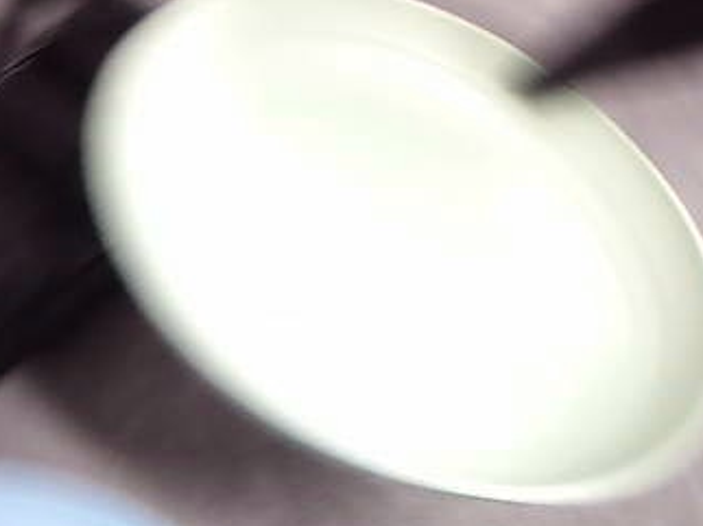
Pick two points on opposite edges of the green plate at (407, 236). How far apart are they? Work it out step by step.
Physical size ~ 21.2 cm
Edge pixels: (125, 38), (693, 460)
Apparent size = sqrt((693 - 125)**2 + (460 - 38)**2) = 708 px
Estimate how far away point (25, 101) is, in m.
0.382
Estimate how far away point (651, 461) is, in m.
0.279
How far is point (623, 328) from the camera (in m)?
0.326
